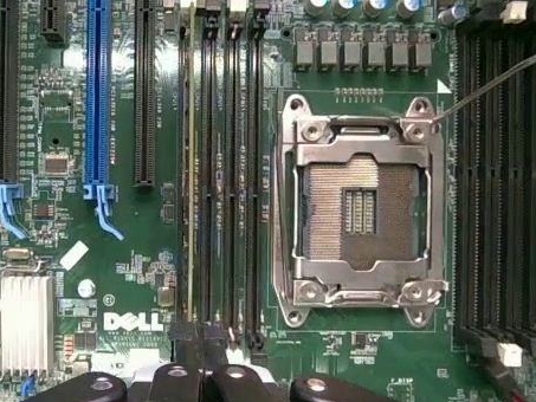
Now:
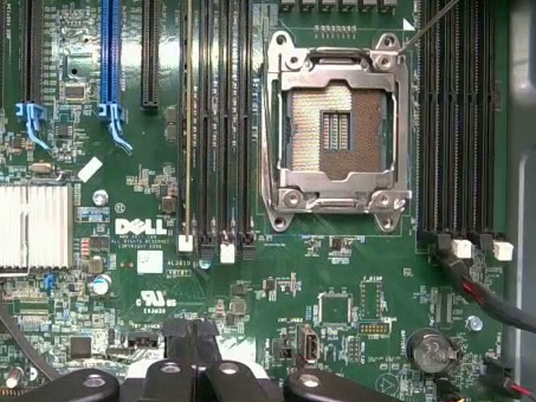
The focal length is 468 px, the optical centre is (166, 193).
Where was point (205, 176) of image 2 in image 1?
[208, 263]
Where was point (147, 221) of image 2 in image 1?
[140, 315]
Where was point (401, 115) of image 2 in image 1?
[436, 192]
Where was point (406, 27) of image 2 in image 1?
[441, 90]
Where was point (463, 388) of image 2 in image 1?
out of view
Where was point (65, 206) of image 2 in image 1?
[45, 300]
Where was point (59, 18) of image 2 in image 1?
[38, 79]
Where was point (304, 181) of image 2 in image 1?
[323, 271]
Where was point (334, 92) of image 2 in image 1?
[358, 167]
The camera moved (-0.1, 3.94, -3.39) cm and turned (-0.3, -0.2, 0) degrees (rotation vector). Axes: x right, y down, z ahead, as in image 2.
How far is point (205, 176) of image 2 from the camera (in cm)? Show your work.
In image 1: (208, 263)
Lens distortion: small
With the camera's turn undone = (208, 263) rotated by (0.3, 0.2, 0) degrees = (210, 261)
Disparity in y = 261 − 176 = 85 px
Pixels from centre = 261 − 193 = 68 px
Depth = (focal length × move down − pixels from centre × move ahead) / disparity = (468 × 3.94 − 68 × (-3.39)) / 85 = (1843.92 − (-230.52)) / 85 = 2074.44 / 85 = 24.4 cm
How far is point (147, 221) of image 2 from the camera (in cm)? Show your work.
In image 1: (140, 315)
Lens distortion: small
With the camera's turn undone = (140, 315) rotated by (0.3, 0.2, 0) degrees = (142, 312)
Disparity in y = 312 − 221 = 91 px
Pixels from centre = 312 − 193 = 119 px
Depth = (focal length × move down − pixels from centre × move ahead) / disparity = (468 × 3.94 − 119 × (-3.39)) / 91 = (1843.92 − (-403.41)) / 91 = 2247.33 / 91 = 24.7 cm
